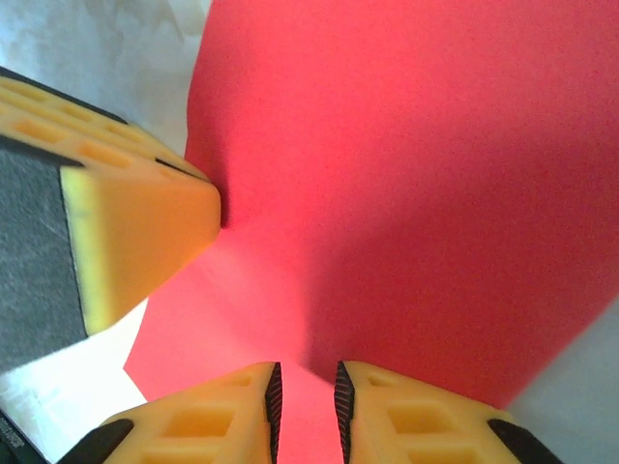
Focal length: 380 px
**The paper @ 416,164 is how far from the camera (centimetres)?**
7.0 cm.

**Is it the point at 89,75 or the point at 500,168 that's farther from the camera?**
The point at 89,75.

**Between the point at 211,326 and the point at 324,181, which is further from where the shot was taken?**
The point at 211,326.

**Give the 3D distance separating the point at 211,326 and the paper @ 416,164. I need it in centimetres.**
8.2 cm.

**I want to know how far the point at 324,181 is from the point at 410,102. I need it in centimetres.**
2.4 cm.

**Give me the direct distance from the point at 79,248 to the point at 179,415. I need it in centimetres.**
3.5 cm.

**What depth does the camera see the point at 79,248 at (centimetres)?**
6.7 cm.

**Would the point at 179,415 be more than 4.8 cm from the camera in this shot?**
Yep.

